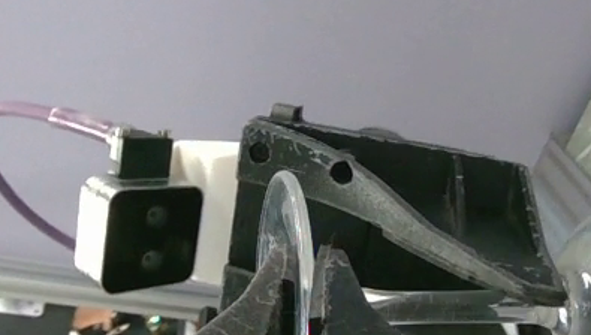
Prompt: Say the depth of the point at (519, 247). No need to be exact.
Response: The depth is 19 cm.

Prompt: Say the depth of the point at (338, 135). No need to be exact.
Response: The depth is 23 cm.

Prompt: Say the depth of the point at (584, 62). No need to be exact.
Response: The depth is 69 cm.

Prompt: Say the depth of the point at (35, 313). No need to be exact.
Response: The depth is 101 cm.

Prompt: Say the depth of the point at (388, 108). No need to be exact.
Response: The depth is 71 cm.

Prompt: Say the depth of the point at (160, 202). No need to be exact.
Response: The depth is 26 cm.

